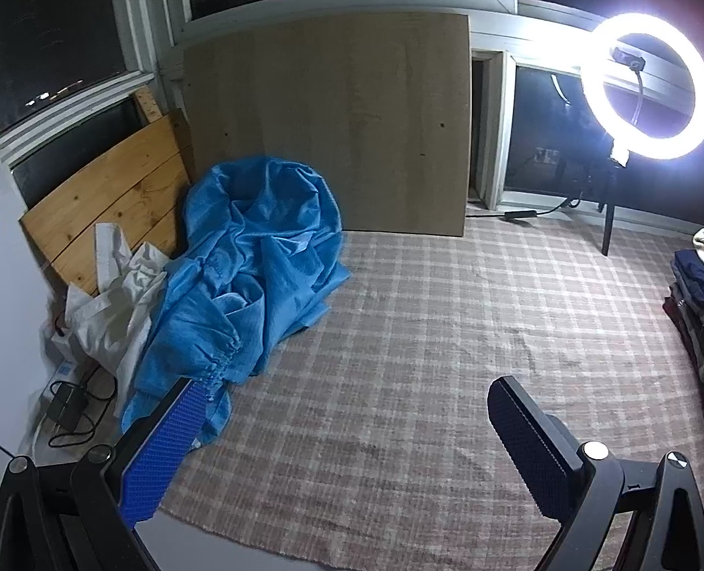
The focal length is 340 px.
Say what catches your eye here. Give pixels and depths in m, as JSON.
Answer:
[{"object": "rumpled white cloth", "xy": [114, 303], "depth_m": 0.370}, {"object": "plain brown board", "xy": [330, 126], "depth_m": 0.495}, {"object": "crumpled bright blue garment", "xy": [253, 259], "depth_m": 0.480}, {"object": "wooden plank panel", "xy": [114, 198], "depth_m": 0.439}]

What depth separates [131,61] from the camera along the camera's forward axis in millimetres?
452

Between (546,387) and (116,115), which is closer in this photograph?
(546,387)

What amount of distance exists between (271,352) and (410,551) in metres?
0.279

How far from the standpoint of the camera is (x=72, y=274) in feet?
1.213

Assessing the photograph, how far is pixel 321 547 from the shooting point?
23.8 centimetres

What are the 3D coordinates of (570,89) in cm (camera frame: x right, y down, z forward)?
(39.7, -35.2, 44.6)

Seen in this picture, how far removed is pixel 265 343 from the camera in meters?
0.386

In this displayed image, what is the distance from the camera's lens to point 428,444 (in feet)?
1.007

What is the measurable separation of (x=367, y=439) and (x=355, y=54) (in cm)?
51.3

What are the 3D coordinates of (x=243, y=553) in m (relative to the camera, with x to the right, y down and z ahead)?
(-0.099, 0.250, 0.232)

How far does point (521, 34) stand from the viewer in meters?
0.371

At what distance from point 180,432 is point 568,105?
70.2 centimetres

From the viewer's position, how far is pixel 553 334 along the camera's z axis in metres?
0.385

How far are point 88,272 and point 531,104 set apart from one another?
0.791 metres

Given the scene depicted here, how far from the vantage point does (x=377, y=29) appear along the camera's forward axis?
400 mm

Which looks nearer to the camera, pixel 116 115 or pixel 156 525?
pixel 156 525

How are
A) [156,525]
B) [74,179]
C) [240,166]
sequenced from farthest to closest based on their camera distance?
[240,166], [74,179], [156,525]
